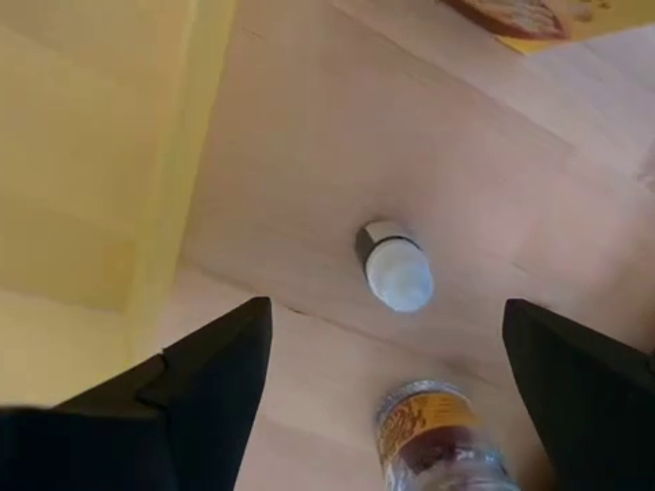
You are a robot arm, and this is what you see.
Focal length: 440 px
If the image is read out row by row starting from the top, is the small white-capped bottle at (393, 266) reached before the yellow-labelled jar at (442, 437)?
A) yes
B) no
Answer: A
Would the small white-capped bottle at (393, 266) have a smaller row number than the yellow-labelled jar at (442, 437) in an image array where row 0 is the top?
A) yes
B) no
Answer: A
